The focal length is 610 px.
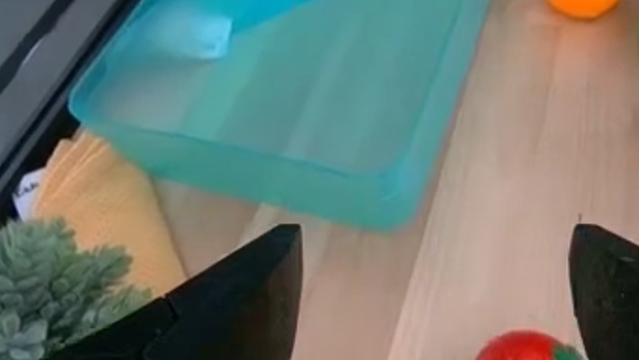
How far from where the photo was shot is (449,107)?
0.336 meters

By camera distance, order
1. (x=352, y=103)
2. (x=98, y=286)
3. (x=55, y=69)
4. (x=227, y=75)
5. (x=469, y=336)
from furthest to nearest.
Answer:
(x=55, y=69) → (x=227, y=75) → (x=352, y=103) → (x=469, y=336) → (x=98, y=286)

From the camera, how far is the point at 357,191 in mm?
274

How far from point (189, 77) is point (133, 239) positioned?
128 mm

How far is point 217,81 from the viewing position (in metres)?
0.401

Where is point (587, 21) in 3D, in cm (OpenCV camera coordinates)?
(16.7, -9.9, 35.5)

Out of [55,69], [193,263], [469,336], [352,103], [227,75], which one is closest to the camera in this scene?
[469,336]

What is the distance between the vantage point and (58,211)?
33.5cm

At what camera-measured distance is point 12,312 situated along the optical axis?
0.191 m

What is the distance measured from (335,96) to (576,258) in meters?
0.282

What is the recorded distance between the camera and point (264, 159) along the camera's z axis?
0.916 ft

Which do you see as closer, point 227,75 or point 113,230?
point 113,230

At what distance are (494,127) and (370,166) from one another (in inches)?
2.87

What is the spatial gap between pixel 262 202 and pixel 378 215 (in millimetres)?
75

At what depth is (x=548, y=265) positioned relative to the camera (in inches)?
11.15

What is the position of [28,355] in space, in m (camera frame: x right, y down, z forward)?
(-0.083, 0.050, 0.185)

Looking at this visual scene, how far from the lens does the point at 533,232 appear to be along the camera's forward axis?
29.4cm

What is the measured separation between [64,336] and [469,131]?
0.224 m

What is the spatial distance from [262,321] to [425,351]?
210 mm

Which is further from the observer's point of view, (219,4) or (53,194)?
(219,4)

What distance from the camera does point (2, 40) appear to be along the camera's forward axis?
1.923 metres

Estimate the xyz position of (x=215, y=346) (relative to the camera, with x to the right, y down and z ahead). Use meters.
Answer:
(-0.011, 0.018, 0.069)

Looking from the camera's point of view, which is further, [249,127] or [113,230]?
[249,127]
